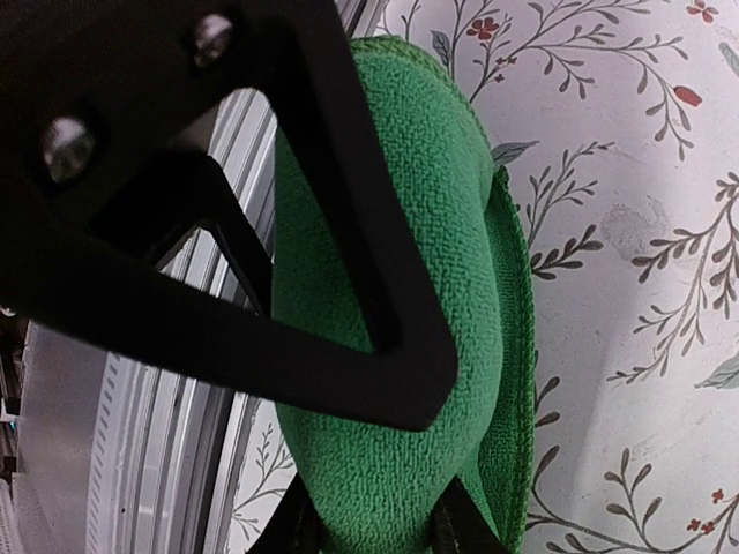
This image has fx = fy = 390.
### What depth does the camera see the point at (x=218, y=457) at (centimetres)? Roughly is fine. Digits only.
19

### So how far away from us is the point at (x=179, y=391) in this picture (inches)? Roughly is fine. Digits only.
8

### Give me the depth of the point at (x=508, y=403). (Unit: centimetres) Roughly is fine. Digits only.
10

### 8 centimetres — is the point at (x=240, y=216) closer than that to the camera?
Nope

